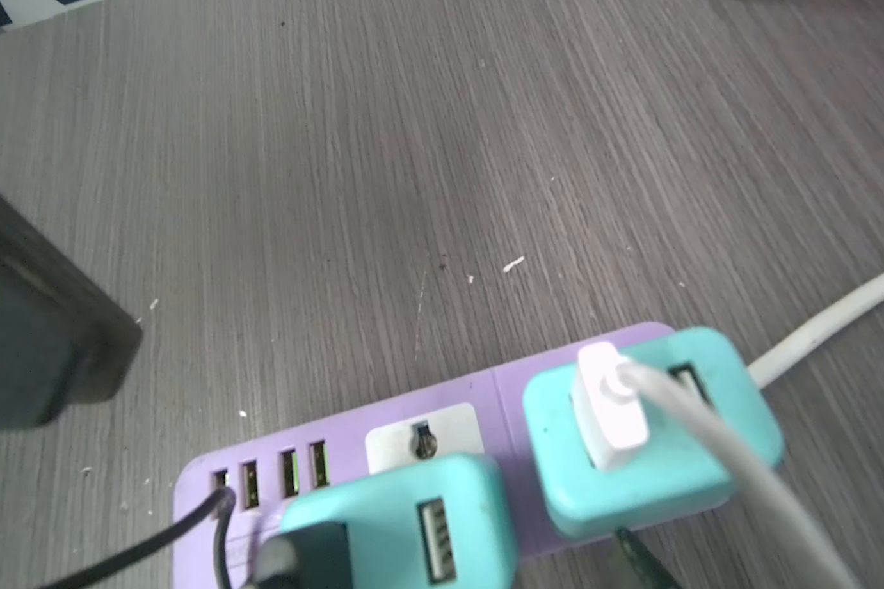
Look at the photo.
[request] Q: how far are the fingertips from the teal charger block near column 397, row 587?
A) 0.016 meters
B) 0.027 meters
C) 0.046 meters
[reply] B)
